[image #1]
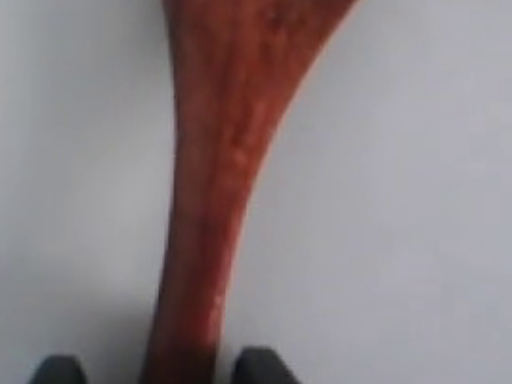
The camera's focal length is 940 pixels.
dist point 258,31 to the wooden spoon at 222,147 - 1.4cm.
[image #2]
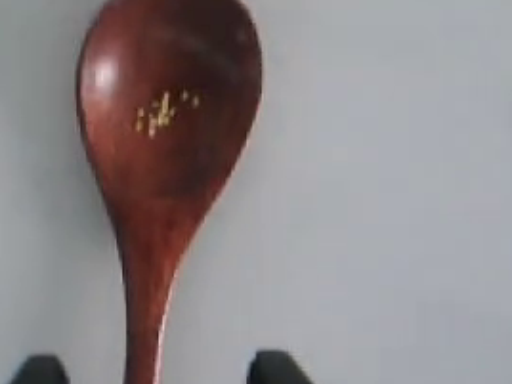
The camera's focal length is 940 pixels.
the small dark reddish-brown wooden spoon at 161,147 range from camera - 20.9cm.
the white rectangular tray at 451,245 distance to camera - 23.6cm.
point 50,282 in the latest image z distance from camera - 22.9cm.
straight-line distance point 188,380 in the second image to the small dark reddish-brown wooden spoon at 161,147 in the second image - 6.4cm.
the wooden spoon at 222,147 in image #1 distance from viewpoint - 11.3cm.
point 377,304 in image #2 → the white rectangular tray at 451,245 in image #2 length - 2.3cm.
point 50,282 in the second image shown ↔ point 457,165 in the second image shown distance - 10.3cm.
